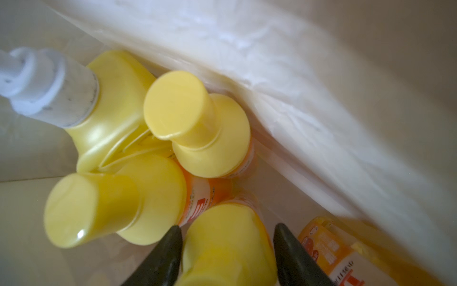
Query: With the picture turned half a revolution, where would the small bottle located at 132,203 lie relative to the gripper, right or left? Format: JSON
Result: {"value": "right"}
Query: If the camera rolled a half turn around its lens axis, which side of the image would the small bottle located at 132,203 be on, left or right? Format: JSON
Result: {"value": "right"}
